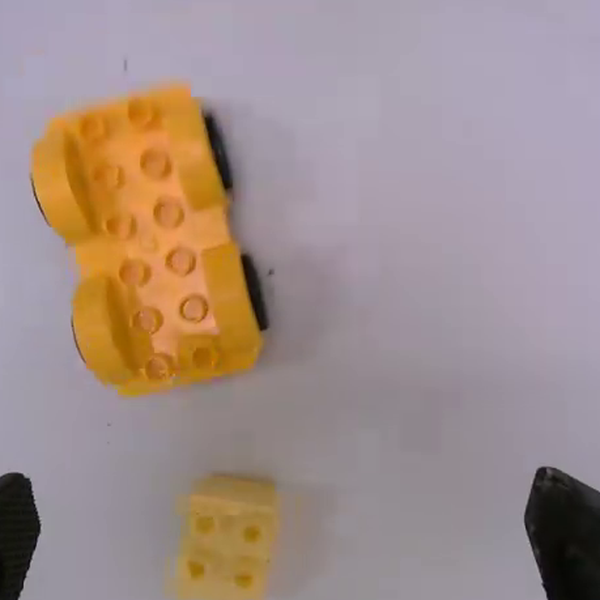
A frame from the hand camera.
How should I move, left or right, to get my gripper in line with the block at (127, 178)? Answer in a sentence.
The side of the gripper that the block at (127, 178) is on is the left.
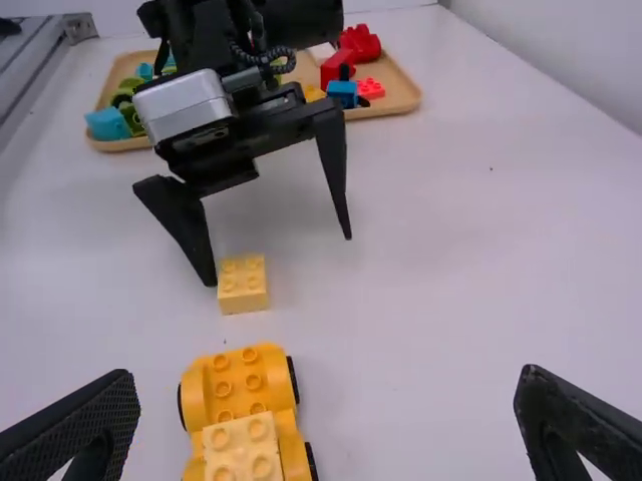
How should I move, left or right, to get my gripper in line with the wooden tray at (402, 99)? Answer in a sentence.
The side of the gripper that the wooden tray at (402, 99) is on is the right.
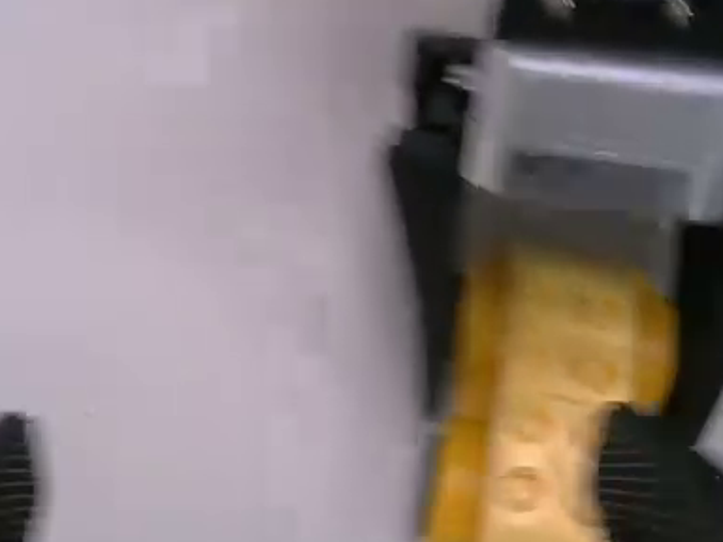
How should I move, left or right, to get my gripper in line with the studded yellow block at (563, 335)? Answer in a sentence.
The side of the gripper that the studded yellow block at (563, 335) is on is the right.
